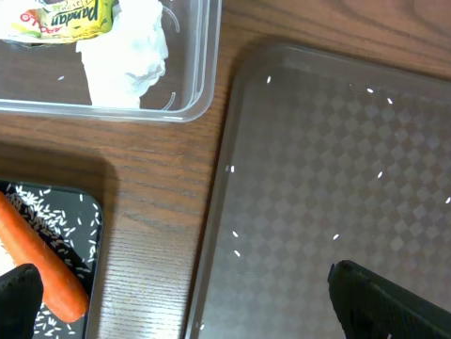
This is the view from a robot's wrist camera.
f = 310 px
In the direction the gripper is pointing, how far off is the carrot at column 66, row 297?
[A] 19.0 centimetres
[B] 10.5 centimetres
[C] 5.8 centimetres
B
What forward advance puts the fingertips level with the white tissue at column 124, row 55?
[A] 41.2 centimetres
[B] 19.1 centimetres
B
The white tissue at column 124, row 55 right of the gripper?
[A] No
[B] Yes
A
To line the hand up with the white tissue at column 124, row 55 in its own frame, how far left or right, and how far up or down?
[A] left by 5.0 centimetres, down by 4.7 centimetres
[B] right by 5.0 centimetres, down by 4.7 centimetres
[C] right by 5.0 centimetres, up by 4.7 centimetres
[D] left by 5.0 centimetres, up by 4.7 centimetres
D
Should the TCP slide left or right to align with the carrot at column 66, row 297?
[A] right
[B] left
B
